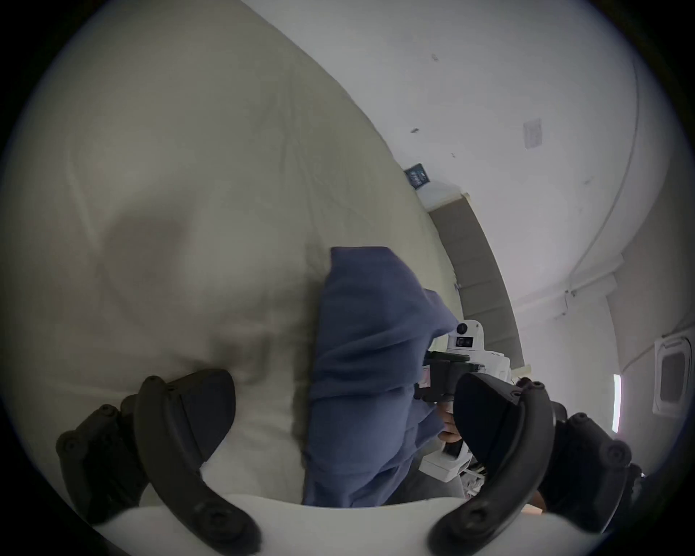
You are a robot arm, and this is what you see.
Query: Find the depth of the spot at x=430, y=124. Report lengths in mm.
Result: 842
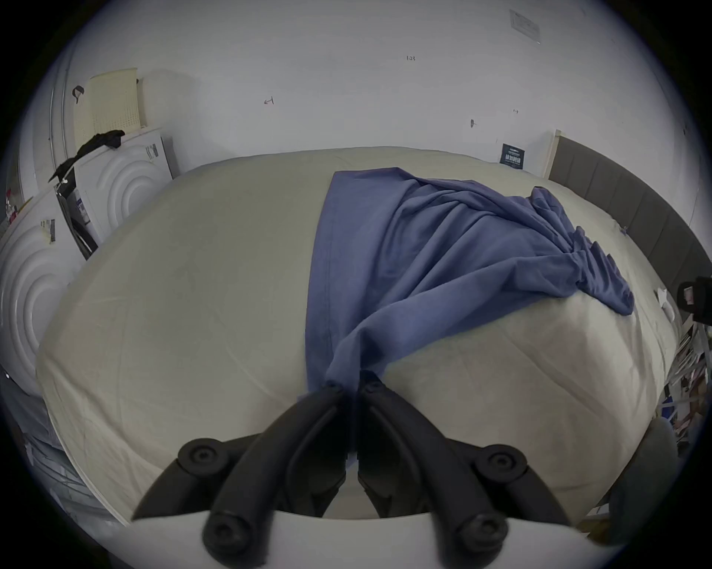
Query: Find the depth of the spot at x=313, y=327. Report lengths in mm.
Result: 162
